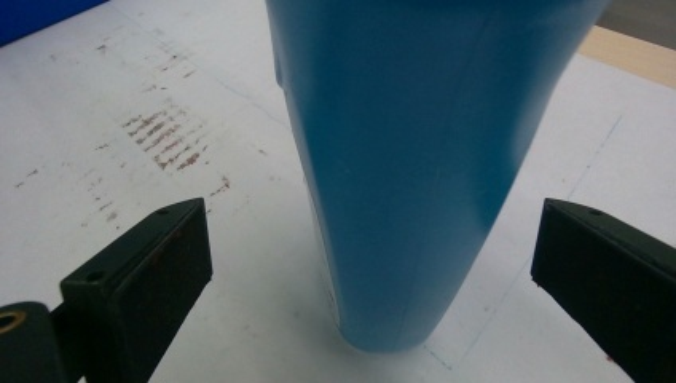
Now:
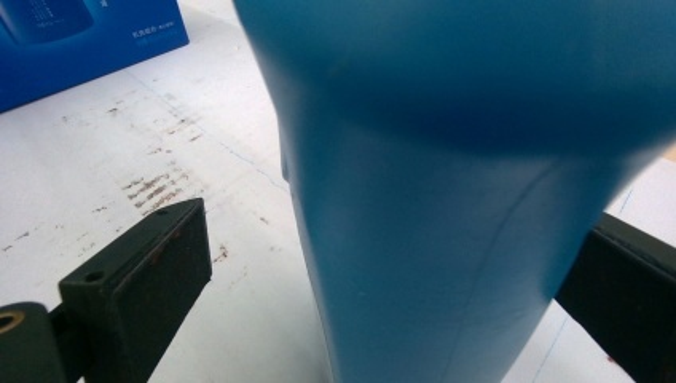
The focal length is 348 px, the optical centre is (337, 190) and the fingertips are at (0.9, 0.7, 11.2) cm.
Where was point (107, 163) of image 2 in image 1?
[103, 102]
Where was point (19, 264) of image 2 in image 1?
[34, 199]
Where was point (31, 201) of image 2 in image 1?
[32, 141]
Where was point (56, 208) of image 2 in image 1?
[59, 146]
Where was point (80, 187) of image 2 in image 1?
[80, 126]
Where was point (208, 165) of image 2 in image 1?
[204, 100]
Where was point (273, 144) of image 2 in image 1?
[268, 78]
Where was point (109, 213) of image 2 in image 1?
[111, 150]
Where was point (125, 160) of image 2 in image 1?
[120, 98]
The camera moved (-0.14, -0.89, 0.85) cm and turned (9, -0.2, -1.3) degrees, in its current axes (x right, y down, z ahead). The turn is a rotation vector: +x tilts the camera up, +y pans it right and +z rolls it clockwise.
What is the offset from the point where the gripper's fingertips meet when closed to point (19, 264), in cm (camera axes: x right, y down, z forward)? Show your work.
Same point in image 1: (34, 199)
Lens distortion: small
Without the rotation = (34, 199) rotated by (-9, 0.2, 1.3) degrees = (31, 247)
Shift in y = 247 - 264 = -17 px
Pixels from centre = 247 - 190 = 57 px
Depth = (focal length * move down - pixels from centre * move ahead) / shift = (348 * (-0.89) - 57 * 0.85) / (-17) = (-309.72 - 48.45) / (-17) = -358.17 / (-17) = 21.1 cm
Right of the camera ≈ -19.5 cm
Down from the camera ≈ 4.5 cm
Offset = (right, down, depth) - fingertips = (-19.5, 4.5, 21.1) - (0.9, 0.7, 11.2) = (-20.4, 3.8, 9.9) cm
Between the fingers? no
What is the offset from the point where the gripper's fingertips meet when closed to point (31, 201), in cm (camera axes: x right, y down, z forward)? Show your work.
Same point in image 1: (32, 141)
Lens distortion: small, but there's too little parallax to triangulate reliably
Depth ≈ 23.9 cm
Right of the camera ≈ -21.3 cm
Down from the camera ≈ 0.8 cm
Offset = (right, down, depth) - fingertips = (-21.3, 0.8, 23.9) - (0.9, 0.7, 11.2) = (-22.2, 0.1, 12.7) cm
Between the fingers? no
